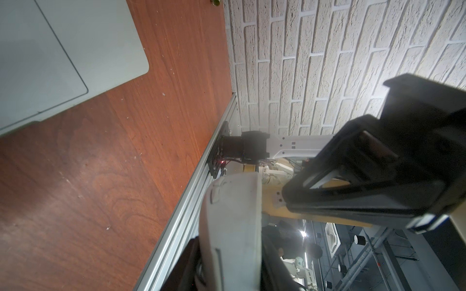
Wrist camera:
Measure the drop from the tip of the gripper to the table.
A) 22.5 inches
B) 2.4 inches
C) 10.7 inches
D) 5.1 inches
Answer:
D
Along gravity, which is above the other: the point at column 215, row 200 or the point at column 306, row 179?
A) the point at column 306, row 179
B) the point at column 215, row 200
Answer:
A
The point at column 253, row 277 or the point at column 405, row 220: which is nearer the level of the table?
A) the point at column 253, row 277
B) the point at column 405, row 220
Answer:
A
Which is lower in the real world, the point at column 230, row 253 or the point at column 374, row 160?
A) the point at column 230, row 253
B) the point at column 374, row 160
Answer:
A
